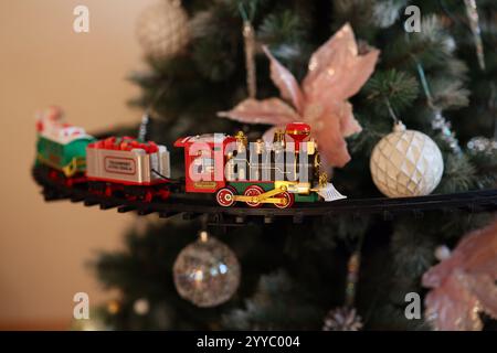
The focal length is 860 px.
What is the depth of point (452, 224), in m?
1.098
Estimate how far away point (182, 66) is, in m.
1.241
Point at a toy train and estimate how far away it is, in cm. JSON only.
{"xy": [202, 166], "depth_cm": 97.0}
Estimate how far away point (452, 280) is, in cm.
113.3
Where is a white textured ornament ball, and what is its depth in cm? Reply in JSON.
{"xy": [406, 163], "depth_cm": 96.3}
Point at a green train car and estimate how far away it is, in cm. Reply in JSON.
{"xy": [63, 149], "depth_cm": 111.4}
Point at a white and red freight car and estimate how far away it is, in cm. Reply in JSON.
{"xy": [128, 168], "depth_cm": 102.7}
